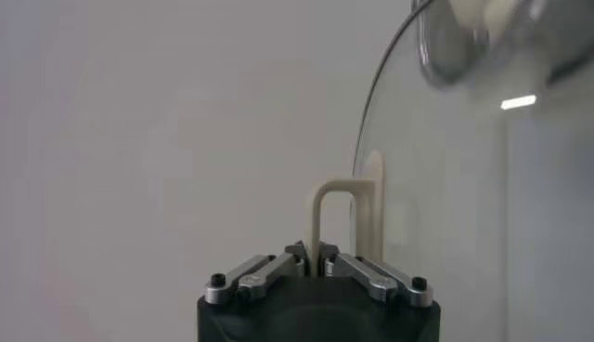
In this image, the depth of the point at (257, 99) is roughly 578 mm.
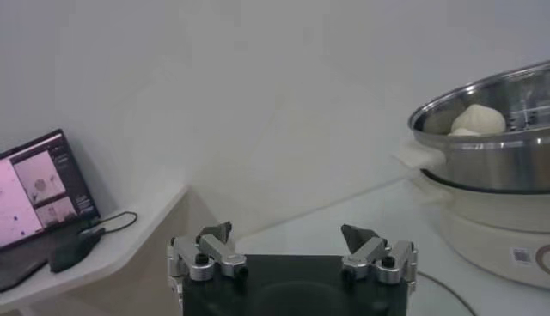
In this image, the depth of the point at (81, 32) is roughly 661 mm.
